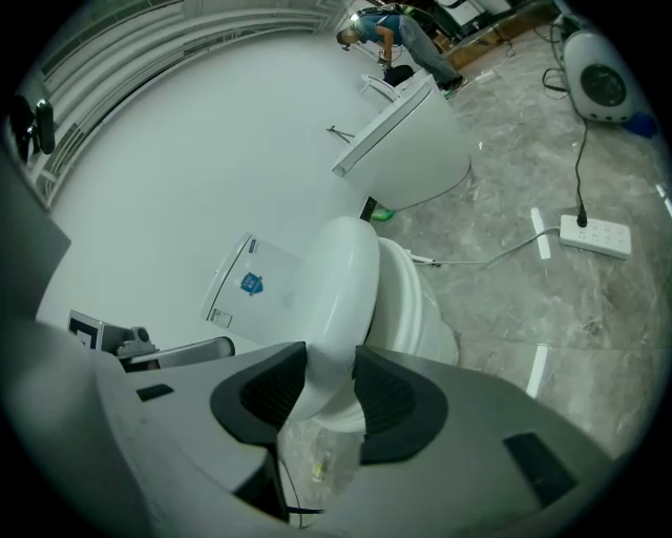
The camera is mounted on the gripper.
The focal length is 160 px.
For the spot at <457, 316> versus the spot at <392, 150>, closer to the camera is the spot at <457, 316>.
The real-world distance between the spot at <457, 316> and the spot at <231, 331> is approximately 73 centimeters.
The camera's distance to the spot at <464, 213> comes out to 54 centimeters.
The z-distance from the camera to the spot at <236, 222> is 83 centimeters.
